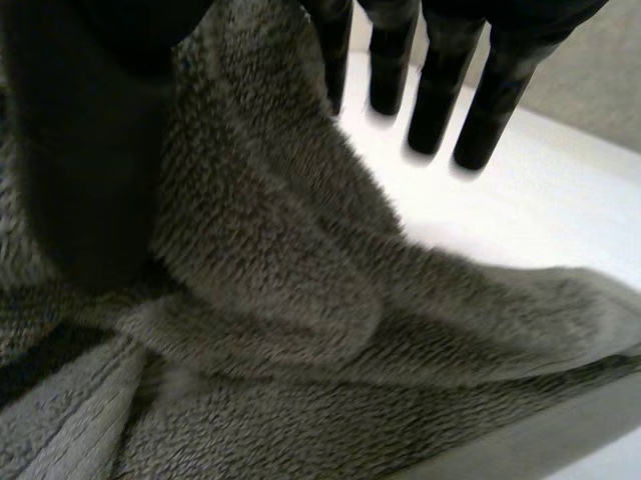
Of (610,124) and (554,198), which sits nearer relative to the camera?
(554,198)

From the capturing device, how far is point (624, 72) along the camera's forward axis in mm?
539

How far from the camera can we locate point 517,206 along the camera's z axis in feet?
1.189

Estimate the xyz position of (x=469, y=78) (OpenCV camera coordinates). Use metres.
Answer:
(0.278, -0.290, 0.716)

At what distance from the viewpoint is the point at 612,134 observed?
564 millimetres

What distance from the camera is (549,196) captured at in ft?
1.226

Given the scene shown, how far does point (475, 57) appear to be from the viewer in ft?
2.296

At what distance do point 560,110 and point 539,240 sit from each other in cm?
40.0

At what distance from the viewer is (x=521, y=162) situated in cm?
43.5

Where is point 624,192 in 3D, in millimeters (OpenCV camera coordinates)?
(320, -46, 406)

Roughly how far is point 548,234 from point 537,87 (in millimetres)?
415

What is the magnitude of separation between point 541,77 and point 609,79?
9.5 centimetres

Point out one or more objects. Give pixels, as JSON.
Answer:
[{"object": "towel", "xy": [299, 300]}]

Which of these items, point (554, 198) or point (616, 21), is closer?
point (554, 198)

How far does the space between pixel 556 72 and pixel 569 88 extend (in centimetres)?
3.3

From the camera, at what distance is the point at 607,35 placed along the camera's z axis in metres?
0.544

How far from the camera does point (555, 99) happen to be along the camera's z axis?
614 mm
